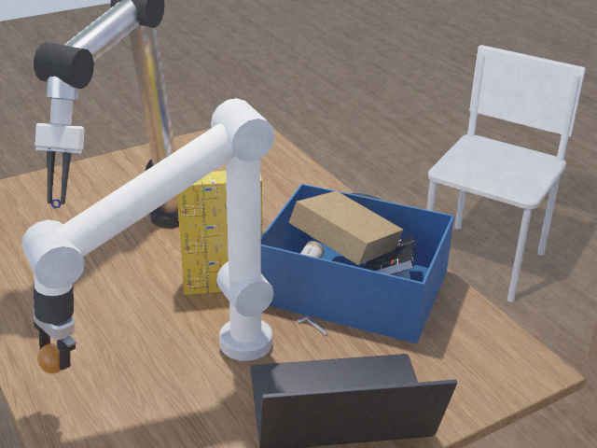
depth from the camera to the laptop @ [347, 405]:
1.58 m
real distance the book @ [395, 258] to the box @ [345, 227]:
0.16 m
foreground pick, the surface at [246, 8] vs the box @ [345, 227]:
the box @ [345, 227]
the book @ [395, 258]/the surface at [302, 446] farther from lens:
the book @ [395, 258]
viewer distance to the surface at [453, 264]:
3.64 m
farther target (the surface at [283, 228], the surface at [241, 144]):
the surface at [283, 228]
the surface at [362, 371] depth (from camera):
1.87 m
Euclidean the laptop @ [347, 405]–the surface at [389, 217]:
0.71 m
